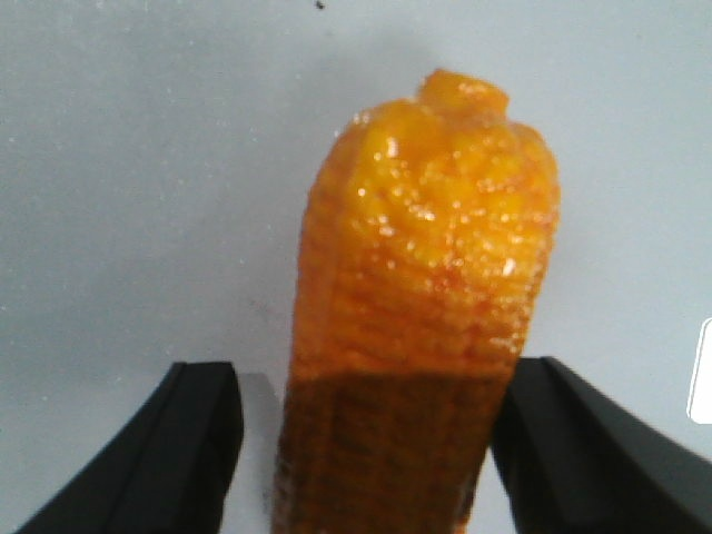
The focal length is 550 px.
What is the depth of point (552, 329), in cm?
14.6
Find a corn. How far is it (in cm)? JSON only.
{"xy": [431, 217], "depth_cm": 8.5}
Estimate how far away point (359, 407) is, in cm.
9.4
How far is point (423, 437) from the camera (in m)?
0.095
